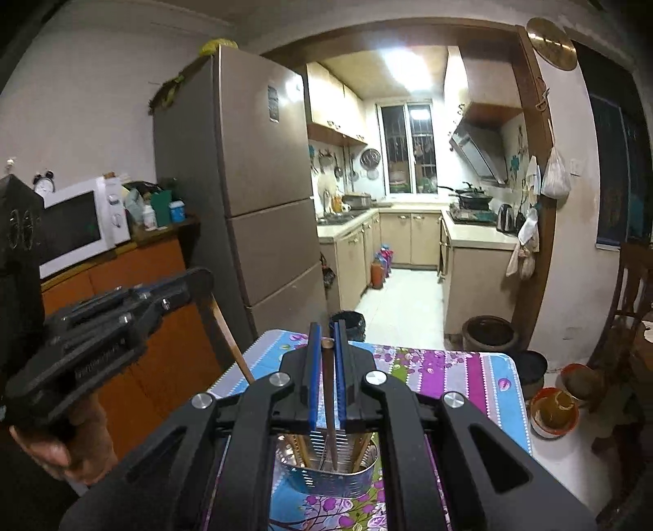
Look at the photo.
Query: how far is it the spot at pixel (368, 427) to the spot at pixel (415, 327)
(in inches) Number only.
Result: 82.5
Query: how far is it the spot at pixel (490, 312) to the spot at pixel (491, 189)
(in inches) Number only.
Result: 47.4
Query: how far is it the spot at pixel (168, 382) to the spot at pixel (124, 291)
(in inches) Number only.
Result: 38.8
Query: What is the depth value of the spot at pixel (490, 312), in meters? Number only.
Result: 1.484
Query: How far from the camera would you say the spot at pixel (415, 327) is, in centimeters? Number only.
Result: 198.4
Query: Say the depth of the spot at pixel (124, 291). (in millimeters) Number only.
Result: 124
